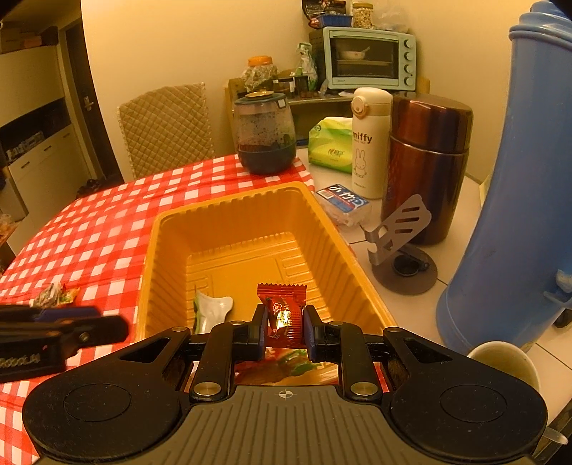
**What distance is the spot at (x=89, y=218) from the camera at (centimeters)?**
around 50.1 centimeters

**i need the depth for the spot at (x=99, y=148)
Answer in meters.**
around 2.511 meters

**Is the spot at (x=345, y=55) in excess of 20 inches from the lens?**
yes

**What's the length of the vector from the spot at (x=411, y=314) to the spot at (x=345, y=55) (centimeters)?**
around 111.4 centimeters

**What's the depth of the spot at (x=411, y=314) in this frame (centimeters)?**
around 26.9 centimeters

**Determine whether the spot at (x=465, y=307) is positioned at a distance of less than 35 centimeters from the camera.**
yes

